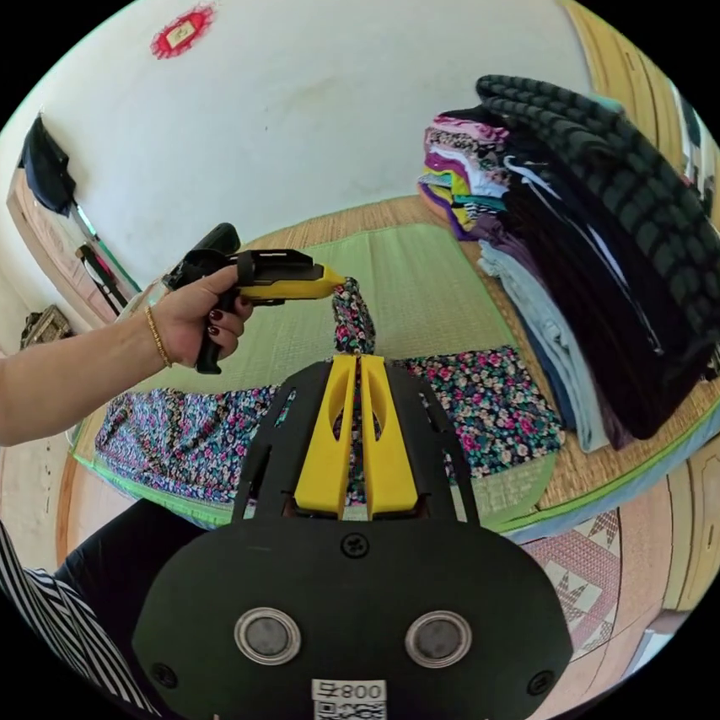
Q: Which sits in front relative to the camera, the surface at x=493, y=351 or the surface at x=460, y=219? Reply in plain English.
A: Between the surface at x=493, y=351 and the surface at x=460, y=219, the one closer to the camera is the surface at x=493, y=351.
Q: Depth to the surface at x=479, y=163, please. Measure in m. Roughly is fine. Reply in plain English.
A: The surface at x=479, y=163 lies at roughly 0.28 m from the camera.
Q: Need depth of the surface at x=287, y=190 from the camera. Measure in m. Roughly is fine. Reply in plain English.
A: Relative to the camera, the surface at x=287, y=190 sits at a depth of 0.60 m.
